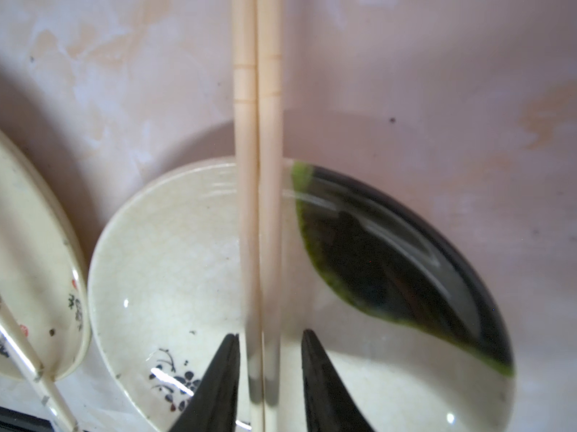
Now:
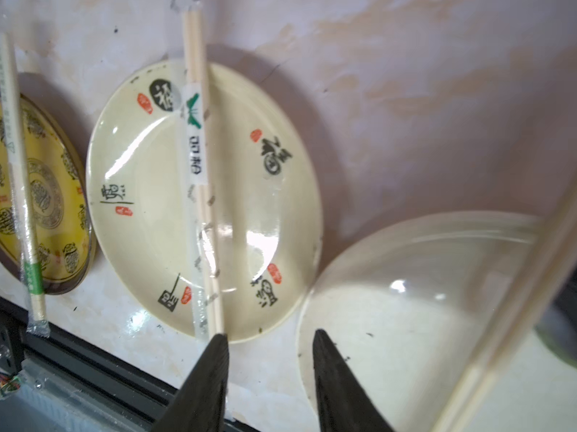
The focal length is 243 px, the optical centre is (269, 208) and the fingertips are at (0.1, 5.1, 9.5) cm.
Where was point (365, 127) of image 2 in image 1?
[88, 93]
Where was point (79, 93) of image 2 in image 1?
out of view
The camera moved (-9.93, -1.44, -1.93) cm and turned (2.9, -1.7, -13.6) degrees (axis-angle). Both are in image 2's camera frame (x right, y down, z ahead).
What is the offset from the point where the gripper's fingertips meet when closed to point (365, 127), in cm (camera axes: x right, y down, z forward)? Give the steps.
Same point in image 1: (88, 93)
Lens distortion: small
Corrected for the turn = (88, 93) rotated by (-2.9, 1.7, 13.6) degrees = (132, 73)
Parallax in x = 132 - 365 = -233 px
Pixels from centre = 132 - 269 = -137 px
Depth = (focal length × move right - pixels from centre × move ahead) / parallax = (243 × (-9.93) - (-137) × (-1.93)) / (-233) = (-2412.99 - 264.41) / (-233) = -2677.4 / (-233) = 11.5 cm
Right of the camera ≈ 4.5 cm
Down from the camera ≈ -3.6 cm
Offset = (right, down, depth) - fingertips = (4.5, -3.6, 11.5) - (0.1, 5.1, 9.5) = (4.4, -8.7, 2.0) cm
Between the fingers? no
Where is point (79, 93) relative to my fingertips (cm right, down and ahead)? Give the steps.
Same point in image 1: out of view, so can't triangulate
Depth by eye ≈ 16.6 cm
Right of the camera ≈ -13.0 cm
Down from the camera ≈ -7.3 cm
Offset = (right, down, depth) - fingertips = (-13.0, -7.3, 16.6) - (0.1, 5.1, 9.5) = (-13.1, -12.4, 7.1) cm
Between the fingers? no
